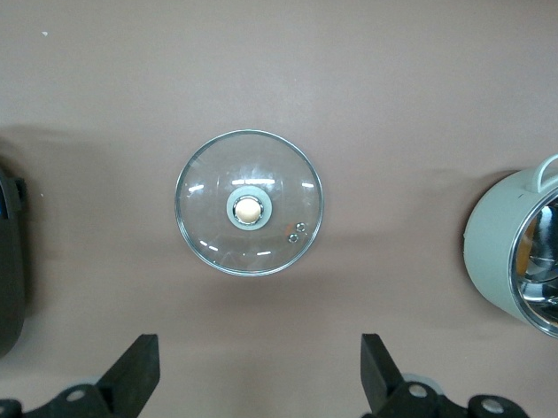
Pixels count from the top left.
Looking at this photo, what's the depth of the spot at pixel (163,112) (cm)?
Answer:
54.0 centimetres
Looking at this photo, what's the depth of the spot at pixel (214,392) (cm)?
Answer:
60.8 centimetres
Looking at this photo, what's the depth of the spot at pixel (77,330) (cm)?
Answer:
58.7 centimetres
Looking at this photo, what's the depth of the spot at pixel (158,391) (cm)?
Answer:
60.6 centimetres
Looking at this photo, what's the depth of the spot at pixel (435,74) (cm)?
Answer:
54.1 centimetres
